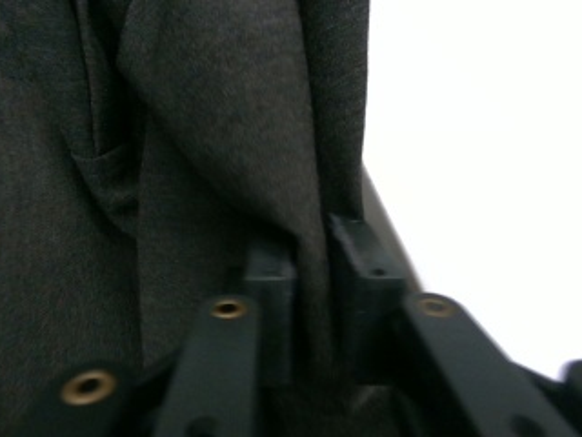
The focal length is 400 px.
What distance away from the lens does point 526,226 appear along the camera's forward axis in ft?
0.687

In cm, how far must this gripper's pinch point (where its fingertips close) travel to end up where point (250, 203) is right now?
2.6

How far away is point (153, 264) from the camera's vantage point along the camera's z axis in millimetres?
105

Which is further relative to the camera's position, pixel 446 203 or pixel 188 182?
pixel 446 203

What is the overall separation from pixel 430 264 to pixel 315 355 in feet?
0.396

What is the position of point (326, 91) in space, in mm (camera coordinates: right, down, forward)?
(8, -30, 95)

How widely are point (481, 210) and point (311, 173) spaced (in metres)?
0.146

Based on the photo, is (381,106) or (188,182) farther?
(381,106)

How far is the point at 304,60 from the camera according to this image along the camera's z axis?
0.306 feet

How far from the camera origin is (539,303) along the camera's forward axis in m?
0.197

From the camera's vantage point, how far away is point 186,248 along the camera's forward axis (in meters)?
0.105

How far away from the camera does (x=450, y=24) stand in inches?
9.64

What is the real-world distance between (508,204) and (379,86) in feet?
0.304

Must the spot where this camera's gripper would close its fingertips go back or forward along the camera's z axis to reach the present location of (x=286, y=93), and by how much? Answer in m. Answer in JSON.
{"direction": "back", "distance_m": 0.024}

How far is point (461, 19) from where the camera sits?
0.249 metres

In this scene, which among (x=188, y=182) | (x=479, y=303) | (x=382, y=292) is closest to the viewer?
(x=382, y=292)

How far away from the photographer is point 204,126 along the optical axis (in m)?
0.089

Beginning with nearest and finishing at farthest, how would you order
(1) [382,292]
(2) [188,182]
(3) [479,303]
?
(1) [382,292] < (2) [188,182] < (3) [479,303]

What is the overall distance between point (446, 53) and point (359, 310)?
0.213 metres

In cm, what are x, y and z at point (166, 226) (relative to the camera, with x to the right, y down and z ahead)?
(-3.4, 0.2, 10.5)

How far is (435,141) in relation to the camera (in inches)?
8.42

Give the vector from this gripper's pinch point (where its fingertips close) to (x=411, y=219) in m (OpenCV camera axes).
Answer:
(0.053, -0.006, 0.082)

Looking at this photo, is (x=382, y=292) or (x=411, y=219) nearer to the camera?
(x=382, y=292)

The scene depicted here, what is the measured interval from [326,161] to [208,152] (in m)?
0.029

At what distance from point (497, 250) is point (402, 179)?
0.193 ft

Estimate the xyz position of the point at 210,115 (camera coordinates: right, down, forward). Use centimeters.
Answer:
(-1.8, -2.3, 8.8)

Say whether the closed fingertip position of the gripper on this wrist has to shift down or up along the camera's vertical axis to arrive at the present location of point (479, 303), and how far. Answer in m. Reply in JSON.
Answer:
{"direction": "down", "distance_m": 0.034}
